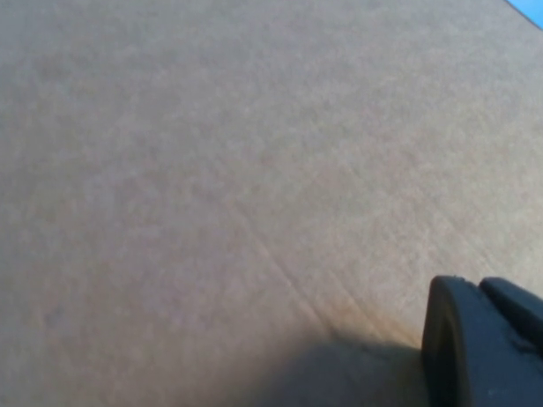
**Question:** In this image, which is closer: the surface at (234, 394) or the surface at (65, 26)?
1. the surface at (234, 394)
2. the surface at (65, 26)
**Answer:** 1. the surface at (234, 394)

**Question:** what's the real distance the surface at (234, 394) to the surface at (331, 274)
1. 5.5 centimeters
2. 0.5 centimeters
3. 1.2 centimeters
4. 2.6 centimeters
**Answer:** 1. 5.5 centimeters

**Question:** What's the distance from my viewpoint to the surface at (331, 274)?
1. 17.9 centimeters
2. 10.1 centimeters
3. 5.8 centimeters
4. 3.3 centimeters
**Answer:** 1. 17.9 centimeters

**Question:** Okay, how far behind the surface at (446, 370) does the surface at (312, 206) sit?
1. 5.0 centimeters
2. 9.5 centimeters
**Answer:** 2. 9.5 centimeters

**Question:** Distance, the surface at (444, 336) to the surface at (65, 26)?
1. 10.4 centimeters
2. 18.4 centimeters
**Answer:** 2. 18.4 centimeters

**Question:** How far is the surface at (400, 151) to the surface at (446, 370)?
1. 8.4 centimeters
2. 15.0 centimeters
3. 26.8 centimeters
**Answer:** 2. 15.0 centimeters

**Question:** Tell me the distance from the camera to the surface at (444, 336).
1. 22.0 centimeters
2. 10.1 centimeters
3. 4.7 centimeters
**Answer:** 2. 10.1 centimeters

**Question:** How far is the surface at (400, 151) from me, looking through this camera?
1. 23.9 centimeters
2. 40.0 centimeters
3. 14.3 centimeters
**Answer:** 1. 23.9 centimeters

